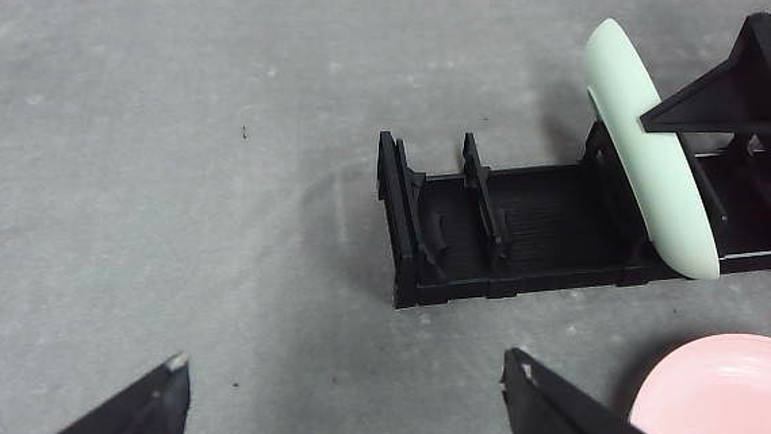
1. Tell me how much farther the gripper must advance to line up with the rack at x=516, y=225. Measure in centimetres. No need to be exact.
Roughly 38 centimetres ahead of the tips.
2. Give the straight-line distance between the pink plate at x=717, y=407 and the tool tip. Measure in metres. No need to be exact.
It's 0.42 metres.
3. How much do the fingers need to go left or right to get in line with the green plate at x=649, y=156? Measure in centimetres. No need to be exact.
18 centimetres right, more or less.
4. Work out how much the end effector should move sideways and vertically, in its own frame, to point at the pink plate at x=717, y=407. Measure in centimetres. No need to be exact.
Shift 26 centimetres right and 20 centimetres down.
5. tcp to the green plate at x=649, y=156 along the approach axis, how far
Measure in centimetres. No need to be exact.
It's 25 centimetres.
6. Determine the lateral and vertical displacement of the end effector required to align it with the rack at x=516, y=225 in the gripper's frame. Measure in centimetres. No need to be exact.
It's 14 centimetres right and 11 centimetres down in the gripper's frame.
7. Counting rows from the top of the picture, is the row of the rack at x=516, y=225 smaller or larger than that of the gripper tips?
The row number is smaller for the rack at x=516, y=225.
